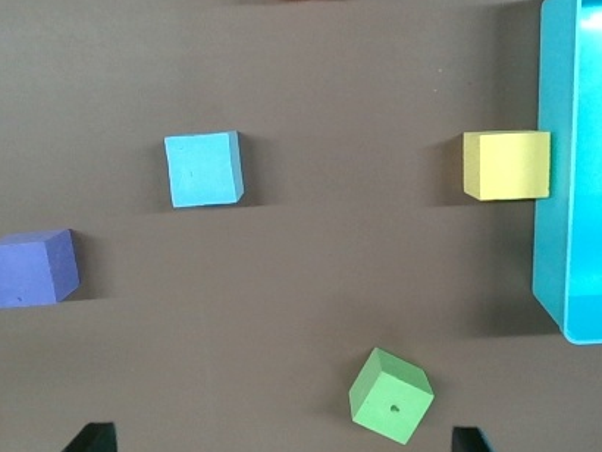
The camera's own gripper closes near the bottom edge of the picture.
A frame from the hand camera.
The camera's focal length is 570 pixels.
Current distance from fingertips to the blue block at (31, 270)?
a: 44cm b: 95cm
a
